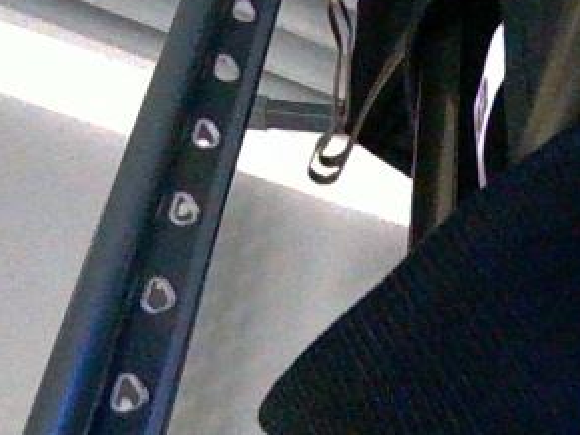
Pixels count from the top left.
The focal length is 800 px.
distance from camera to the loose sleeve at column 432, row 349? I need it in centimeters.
That's 6.6 cm.
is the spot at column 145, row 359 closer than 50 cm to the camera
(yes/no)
yes
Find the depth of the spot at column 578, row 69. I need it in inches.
Roughly 3.1 in from the viewpoint.
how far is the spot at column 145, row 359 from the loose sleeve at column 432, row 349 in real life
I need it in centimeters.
~33.3 cm
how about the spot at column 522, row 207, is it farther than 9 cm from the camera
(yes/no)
no
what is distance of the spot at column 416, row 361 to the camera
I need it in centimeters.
The camera is 6.6 cm from the spot at column 416, row 361.
